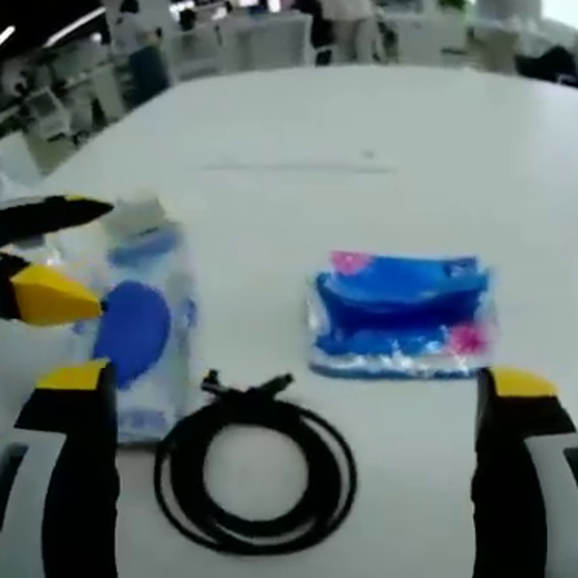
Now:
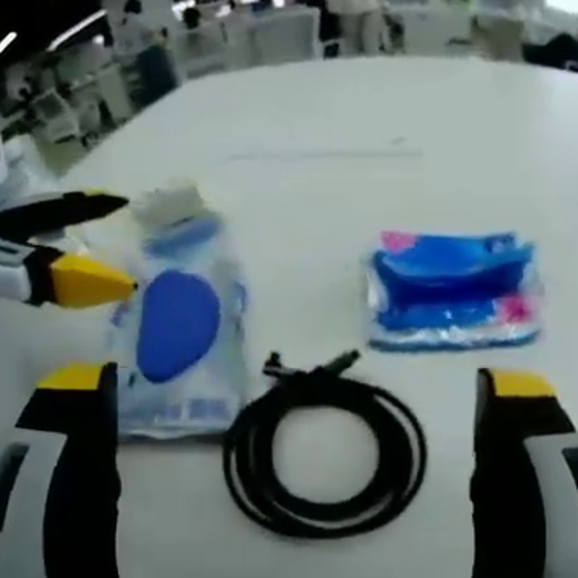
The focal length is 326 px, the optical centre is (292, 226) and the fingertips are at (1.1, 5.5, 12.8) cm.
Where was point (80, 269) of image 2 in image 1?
[43, 282]
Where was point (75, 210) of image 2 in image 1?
[54, 216]
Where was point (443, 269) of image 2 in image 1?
[394, 294]
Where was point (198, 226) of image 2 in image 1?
[160, 237]
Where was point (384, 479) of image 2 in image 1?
[311, 500]
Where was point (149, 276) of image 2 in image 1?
[110, 285]
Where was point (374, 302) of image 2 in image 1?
[315, 326]
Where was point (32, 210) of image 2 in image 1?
[10, 215]
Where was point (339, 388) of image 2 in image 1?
[271, 410]
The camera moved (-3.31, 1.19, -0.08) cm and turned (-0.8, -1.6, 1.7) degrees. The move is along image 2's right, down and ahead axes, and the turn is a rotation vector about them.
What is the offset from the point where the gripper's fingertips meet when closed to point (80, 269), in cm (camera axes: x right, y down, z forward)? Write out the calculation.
In image 1: (43, 282)
Lens distortion: too large to triangulate
Depth ≈ 13.5 cm
Right of the camera ≈ -10.4 cm
Down from the camera ≈ 2.1 cm
From the fingertips = (right, down, depth) − fingertips = (-10.4, 2.1, 13.5) − (1.1, 5.5, 12.8) = (-11.5, -3.4, 0.7) cm
Between the fingers? no
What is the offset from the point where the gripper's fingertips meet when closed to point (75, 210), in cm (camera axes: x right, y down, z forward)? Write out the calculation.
In image 1: (54, 216)
Lens distortion: too large to triangulate
Depth ≈ 23.5 cm
Right of the camera ≈ -18.6 cm
Down from the camera ≈ -1.4 cm
From the fingertips = (right, down, depth) − fingertips = (-18.6, -1.4, 23.5) − (1.1, 5.5, 12.8) = (-19.7, -6.9, 10.7) cm
Between the fingers? no
